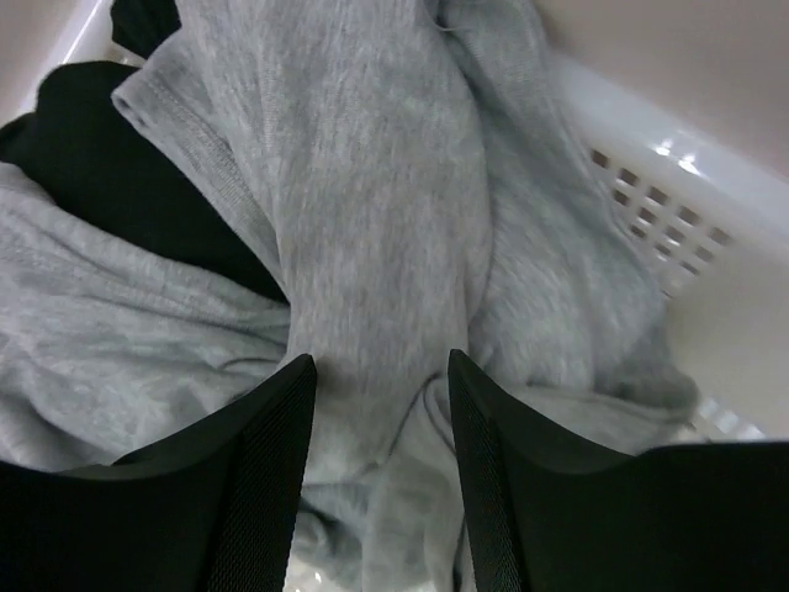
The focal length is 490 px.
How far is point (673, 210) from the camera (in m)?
0.14
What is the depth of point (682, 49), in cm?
11.9
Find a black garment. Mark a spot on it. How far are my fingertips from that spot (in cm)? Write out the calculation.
Where the fingertips would meet: pixel (380, 363), depth ≈ 14.9 cm
Black garment: pixel (75, 147), depth ≈ 16.9 cm
Ahead = object depth − fingertip depth = 16.9 − 14.9 = 2.0 cm
Right of the fingertips ≈ -10.8 cm
Down from the fingertips ≈ -7.3 cm
Straight-line distance = √(ahead² + right² + down²) = √(2.0² + (-10.8)² + (-7.3)²) = 13.2 cm
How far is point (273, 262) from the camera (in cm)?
16.2
